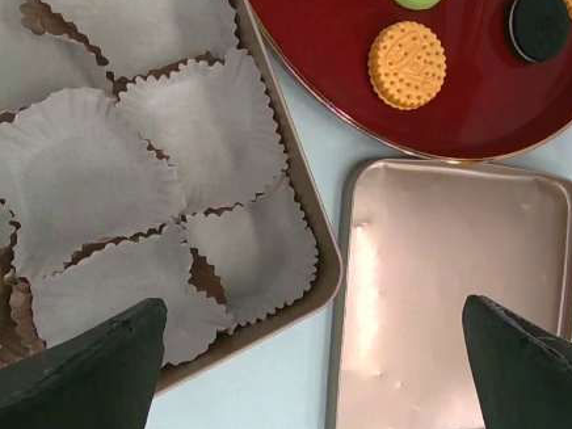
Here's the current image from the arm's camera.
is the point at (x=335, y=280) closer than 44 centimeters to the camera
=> yes
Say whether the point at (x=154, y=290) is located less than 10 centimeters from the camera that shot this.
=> no
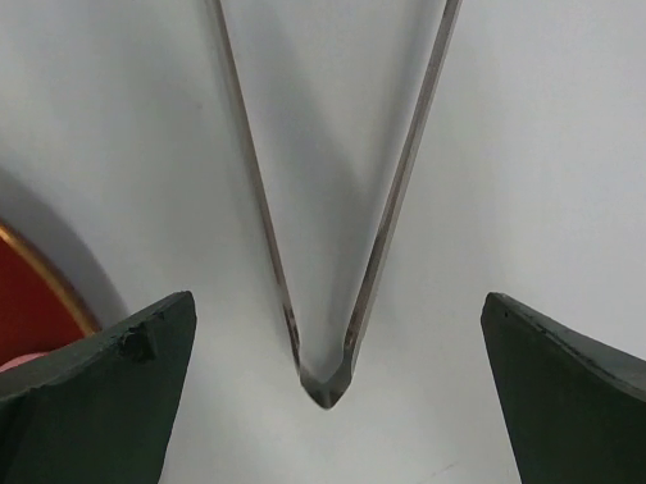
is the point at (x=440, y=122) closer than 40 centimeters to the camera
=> yes
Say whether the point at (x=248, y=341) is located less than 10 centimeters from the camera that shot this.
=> no
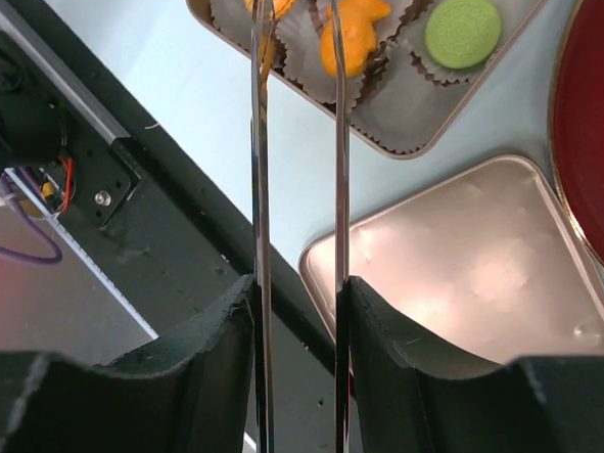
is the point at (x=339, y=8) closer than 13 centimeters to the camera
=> no
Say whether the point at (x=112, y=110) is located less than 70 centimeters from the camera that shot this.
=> yes
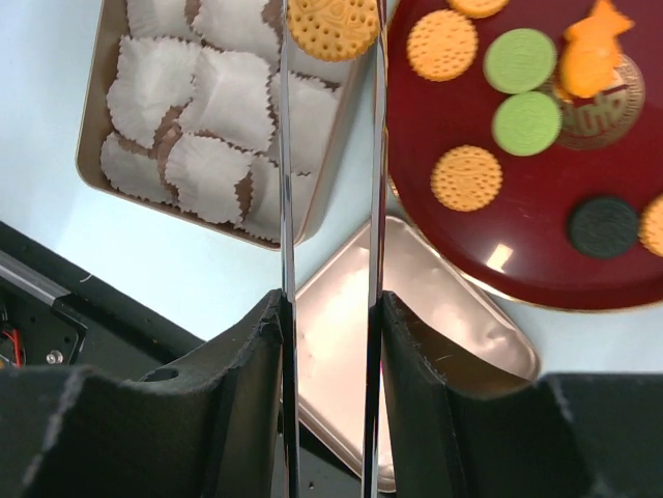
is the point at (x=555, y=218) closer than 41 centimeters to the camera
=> yes
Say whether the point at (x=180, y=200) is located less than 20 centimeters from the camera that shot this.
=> no
